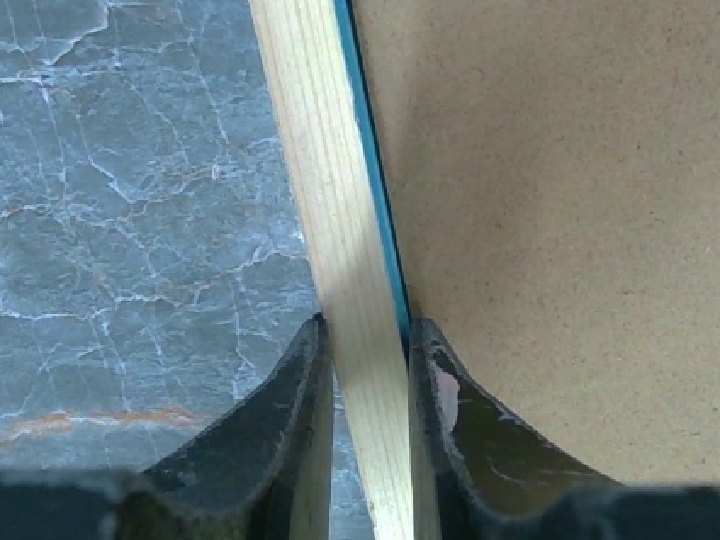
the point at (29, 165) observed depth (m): 0.16
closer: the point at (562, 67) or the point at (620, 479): point at (562, 67)
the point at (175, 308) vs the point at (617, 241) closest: point at (617, 241)
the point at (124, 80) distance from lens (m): 0.15
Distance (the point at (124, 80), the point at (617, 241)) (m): 0.11
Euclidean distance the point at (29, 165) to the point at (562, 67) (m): 0.12
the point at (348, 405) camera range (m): 0.16
